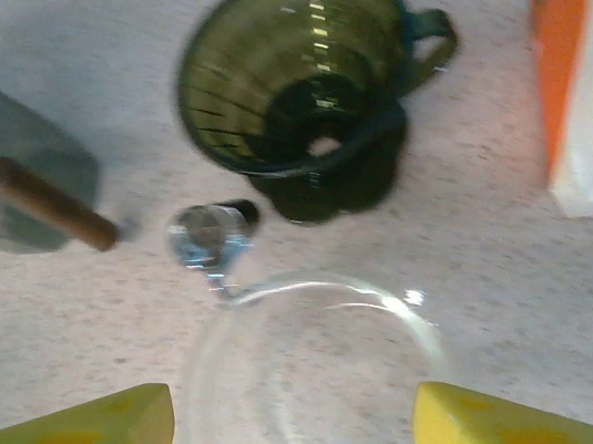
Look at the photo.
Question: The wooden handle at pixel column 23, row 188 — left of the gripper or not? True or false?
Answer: True.

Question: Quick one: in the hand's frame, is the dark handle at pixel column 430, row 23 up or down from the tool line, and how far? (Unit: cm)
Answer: Move the gripper 7.5 cm up.

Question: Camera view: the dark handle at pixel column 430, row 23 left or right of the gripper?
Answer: Right.

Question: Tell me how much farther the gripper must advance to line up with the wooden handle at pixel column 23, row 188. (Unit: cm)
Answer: It's 12.6 cm.

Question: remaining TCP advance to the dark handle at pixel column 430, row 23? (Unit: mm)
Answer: Around 129 mm to go.

